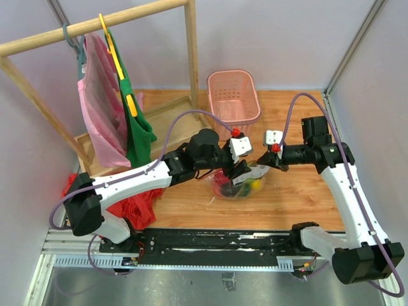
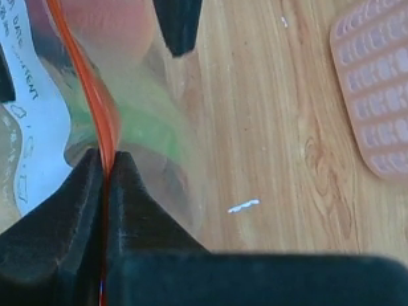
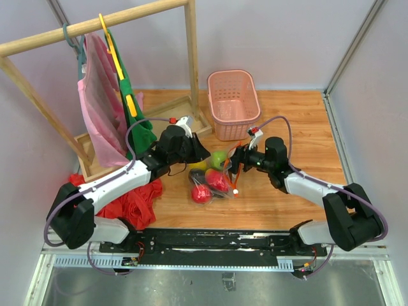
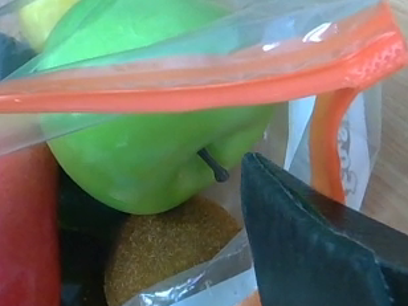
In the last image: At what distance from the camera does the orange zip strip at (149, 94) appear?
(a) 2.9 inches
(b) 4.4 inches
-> (b)
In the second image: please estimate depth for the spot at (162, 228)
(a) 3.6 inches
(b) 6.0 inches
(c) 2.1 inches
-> (a)
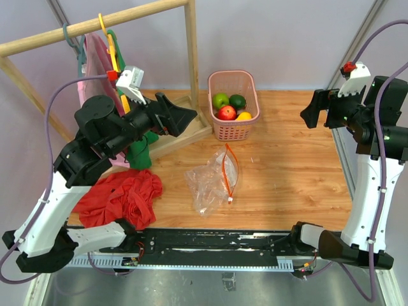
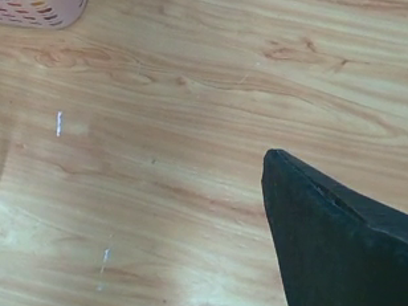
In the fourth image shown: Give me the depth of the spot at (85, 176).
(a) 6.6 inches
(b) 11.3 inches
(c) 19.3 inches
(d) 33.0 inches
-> (a)
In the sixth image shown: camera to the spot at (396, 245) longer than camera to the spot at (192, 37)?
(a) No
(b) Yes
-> (a)
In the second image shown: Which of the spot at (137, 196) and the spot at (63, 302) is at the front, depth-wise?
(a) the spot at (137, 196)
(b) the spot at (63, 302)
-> (b)
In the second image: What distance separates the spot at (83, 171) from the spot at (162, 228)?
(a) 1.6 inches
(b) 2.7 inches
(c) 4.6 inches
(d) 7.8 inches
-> (a)
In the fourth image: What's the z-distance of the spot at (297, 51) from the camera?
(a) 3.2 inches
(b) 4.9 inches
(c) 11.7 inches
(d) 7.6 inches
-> (b)
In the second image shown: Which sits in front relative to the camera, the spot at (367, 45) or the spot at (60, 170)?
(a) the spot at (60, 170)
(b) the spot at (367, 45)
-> (a)
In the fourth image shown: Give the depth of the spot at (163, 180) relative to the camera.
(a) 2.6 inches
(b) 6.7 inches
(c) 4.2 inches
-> (b)
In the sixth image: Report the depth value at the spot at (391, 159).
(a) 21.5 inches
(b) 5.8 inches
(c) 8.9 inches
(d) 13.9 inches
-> (a)
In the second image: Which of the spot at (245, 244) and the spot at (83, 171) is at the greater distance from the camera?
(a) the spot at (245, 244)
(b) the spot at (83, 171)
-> (a)
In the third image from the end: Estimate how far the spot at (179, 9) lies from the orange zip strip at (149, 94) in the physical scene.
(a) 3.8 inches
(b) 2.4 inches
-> (b)
